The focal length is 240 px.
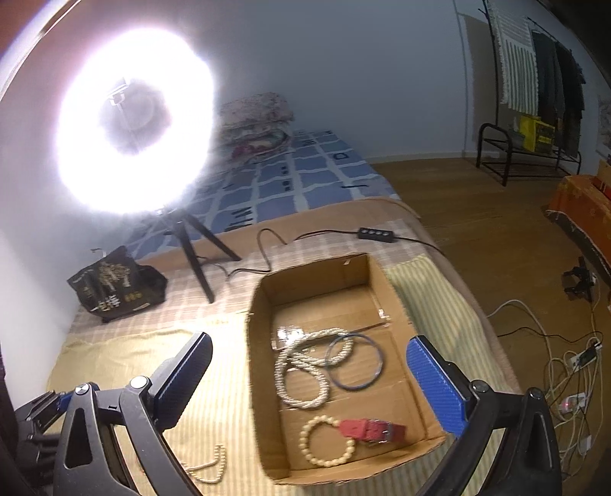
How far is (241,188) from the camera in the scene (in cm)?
82.7

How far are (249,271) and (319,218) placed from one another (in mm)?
202

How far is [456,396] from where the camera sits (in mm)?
61

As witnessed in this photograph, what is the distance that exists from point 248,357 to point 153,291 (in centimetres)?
30.4

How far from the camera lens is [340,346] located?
29.0 cm

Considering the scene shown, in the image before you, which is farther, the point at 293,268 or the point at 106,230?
the point at 106,230

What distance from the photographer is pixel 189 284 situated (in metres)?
0.452

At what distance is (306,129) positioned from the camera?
4.519 feet

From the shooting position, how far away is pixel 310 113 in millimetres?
1302

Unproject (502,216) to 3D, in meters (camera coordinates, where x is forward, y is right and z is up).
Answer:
(0.904, 1.027, 0.256)

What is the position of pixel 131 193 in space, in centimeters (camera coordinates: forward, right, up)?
(29.6, -29.2, 12.0)

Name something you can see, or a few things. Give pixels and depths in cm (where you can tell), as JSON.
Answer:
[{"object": "remote", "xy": [376, 233], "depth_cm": 43.5}, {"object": "white pearl necklace", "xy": [306, 366]}, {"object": "black tripod", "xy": [191, 252], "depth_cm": 38.2}, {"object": "cardboard box", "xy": [264, 382], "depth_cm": 24.2}, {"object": "bead necklace", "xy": [208, 471]}, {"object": "blue bangle", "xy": [357, 363]}]

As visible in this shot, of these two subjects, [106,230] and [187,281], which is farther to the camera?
[106,230]

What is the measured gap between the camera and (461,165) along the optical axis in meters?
1.387

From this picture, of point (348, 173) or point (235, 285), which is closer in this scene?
point (235, 285)

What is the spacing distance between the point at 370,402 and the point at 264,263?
12.47 inches

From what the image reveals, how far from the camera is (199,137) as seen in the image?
0.889 ft

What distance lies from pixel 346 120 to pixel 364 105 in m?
0.171
